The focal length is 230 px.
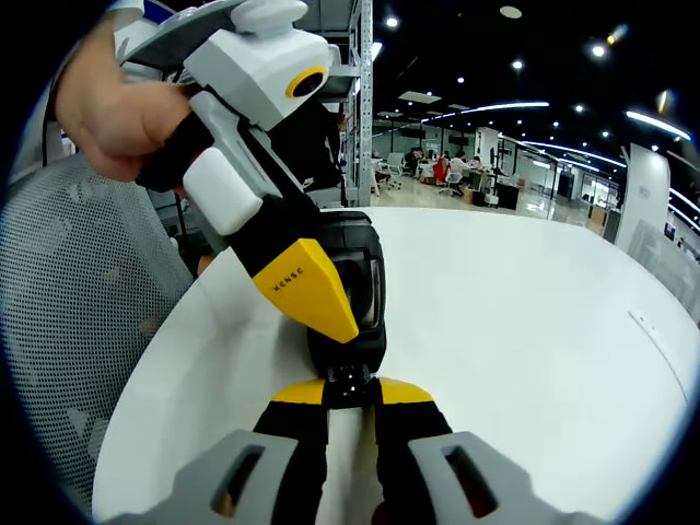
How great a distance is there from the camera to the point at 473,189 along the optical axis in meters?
3.758

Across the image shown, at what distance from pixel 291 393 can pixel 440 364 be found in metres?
0.097

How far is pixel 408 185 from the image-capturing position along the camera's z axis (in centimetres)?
487.8

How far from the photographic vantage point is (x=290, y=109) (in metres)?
0.122

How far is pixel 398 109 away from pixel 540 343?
21.583 feet

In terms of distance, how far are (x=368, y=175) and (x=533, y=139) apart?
6.634 meters

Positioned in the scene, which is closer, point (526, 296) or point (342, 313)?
point (342, 313)

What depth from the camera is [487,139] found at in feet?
15.271

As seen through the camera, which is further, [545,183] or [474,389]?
[545,183]

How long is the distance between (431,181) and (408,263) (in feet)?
18.032

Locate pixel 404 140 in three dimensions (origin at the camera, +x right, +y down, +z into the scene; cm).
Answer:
(130.1, -340.4, 530.1)

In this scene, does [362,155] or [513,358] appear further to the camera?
[362,155]

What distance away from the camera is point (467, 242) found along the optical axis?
12.89 inches

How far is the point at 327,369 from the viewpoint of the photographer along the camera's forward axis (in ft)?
0.383

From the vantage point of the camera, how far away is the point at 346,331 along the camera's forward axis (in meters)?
0.095

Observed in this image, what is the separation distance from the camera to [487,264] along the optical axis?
0.262 meters

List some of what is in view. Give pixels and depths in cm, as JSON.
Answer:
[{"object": "tape measure", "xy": [361, 275], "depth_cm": 10.9}]

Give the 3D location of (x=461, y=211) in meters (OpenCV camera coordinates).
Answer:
(0.252, -0.139, 0.495)
